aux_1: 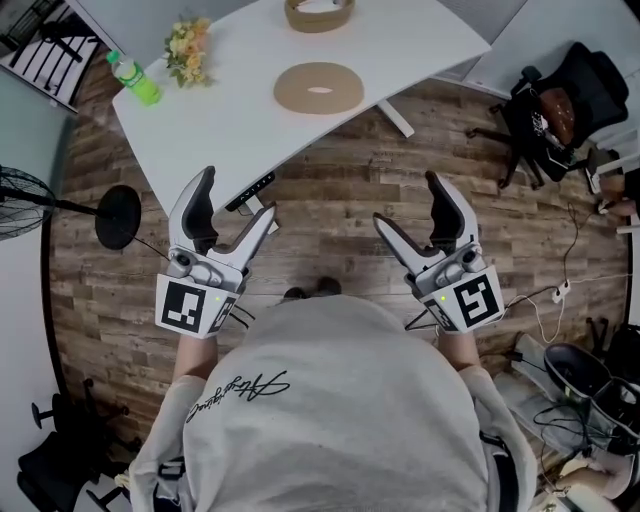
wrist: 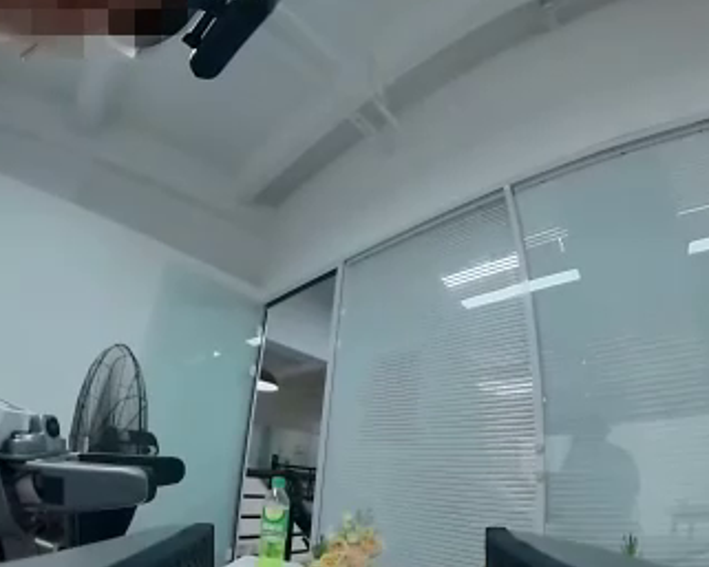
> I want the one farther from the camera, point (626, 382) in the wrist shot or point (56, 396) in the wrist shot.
point (56, 396) in the wrist shot
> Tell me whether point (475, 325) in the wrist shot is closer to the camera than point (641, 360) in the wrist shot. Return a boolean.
false
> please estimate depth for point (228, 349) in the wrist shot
2.31m
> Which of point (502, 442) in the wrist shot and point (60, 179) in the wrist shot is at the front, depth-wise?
point (502, 442) in the wrist shot
